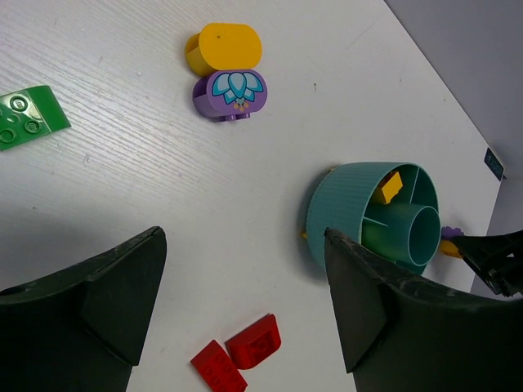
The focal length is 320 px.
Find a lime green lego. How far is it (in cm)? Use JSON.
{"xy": [31, 113], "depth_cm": 21.7}
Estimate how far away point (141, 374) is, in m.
0.298
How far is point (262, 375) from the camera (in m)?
0.380
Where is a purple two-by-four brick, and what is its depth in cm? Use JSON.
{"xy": [225, 95], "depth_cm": 28.1}
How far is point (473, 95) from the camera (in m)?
0.547
